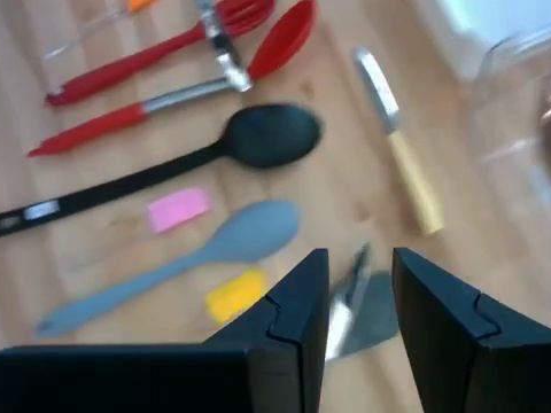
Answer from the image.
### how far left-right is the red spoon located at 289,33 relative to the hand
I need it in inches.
2.1 to the left

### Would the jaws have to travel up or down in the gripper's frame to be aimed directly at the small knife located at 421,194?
down

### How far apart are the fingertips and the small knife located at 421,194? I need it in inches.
10.7

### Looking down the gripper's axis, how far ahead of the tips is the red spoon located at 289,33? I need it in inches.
12.1

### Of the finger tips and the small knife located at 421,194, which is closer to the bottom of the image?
the finger tips

